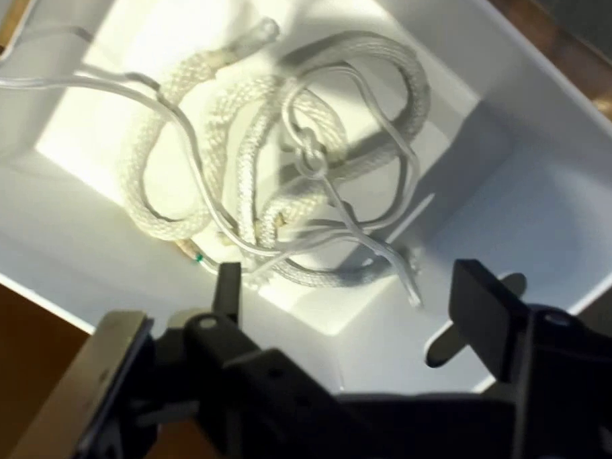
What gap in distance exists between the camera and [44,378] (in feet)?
1.169

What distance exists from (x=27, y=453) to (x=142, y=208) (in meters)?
0.382

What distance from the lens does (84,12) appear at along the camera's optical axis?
1.154ft

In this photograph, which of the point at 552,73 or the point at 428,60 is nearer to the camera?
the point at 552,73

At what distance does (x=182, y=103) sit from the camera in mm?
408

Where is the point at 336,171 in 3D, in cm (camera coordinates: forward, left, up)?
(43.6, -2.6, 5.1)

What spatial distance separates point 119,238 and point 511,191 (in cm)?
33.4

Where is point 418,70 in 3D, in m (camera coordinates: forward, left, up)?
(0.407, -0.089, 0.127)

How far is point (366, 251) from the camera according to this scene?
0.483 meters

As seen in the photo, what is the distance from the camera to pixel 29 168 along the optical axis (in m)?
0.401

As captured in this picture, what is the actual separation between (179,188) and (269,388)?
372mm

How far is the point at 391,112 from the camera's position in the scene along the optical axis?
16.83 inches

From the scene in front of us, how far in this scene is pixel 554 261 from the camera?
0.361m

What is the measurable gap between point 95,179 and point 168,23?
5.96 inches

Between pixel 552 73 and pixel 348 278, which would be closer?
pixel 552 73

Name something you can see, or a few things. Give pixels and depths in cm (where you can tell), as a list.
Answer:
- thin cord (372, 244)
- thicker braided rope (214, 140)
- white bin (560, 207): 37.7 cm

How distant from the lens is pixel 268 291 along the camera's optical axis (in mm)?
496

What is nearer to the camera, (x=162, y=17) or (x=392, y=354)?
(x=162, y=17)
